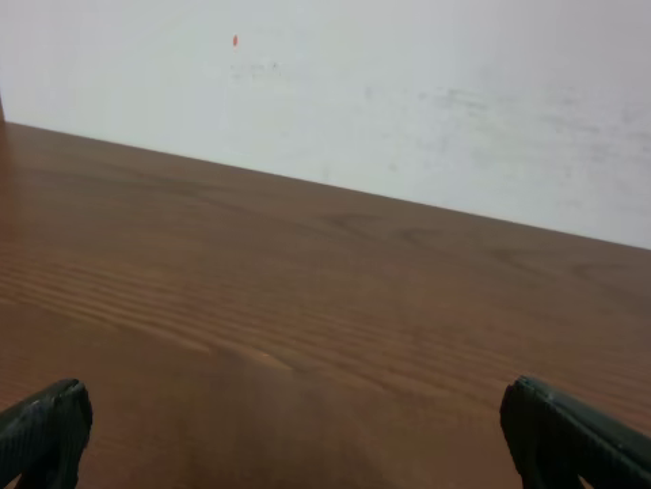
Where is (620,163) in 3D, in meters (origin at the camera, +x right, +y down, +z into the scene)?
(0.365, -0.100, 0.565)

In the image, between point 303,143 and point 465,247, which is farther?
point 303,143

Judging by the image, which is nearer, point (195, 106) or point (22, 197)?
point (22, 197)

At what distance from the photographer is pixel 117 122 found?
618 mm

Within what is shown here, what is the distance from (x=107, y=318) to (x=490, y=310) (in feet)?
1.126

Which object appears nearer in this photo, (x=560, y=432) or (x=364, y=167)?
(x=560, y=432)

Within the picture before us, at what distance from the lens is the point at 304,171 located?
2.032 feet

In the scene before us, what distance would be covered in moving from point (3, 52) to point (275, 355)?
1.982 feet

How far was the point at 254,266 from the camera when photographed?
0.427 m

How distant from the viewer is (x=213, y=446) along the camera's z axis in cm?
26.0

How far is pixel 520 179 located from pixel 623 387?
296 mm

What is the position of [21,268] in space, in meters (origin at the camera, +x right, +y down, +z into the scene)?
(-0.264, 0.021, 0.364)

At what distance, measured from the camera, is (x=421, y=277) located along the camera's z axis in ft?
1.516

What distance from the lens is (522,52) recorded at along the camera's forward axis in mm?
520

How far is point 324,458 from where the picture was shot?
269 mm

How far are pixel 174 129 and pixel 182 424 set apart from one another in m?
0.457

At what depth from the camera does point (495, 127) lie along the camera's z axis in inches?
22.11
